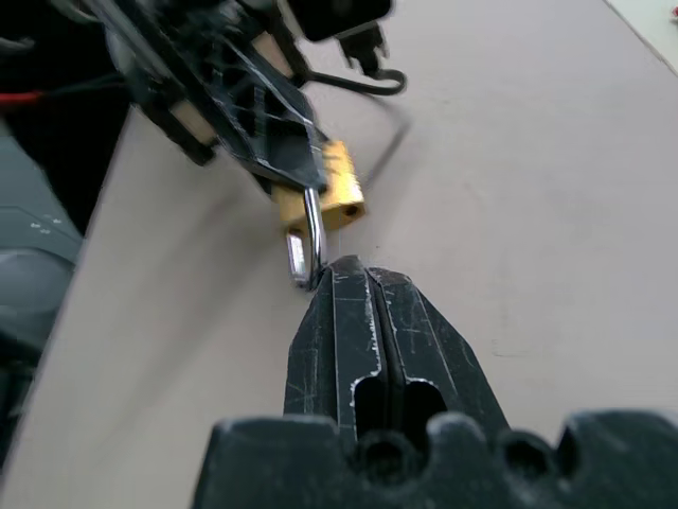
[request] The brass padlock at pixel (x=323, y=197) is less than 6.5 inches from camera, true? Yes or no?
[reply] Yes
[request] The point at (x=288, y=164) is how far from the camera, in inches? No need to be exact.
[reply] Approximately 4 inches
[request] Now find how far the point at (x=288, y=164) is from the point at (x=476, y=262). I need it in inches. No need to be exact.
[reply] Approximately 5 inches
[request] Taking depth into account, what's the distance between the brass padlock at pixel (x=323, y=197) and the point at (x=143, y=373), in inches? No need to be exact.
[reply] Approximately 5 inches
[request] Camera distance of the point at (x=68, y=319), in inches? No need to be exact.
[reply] Approximately 8 inches
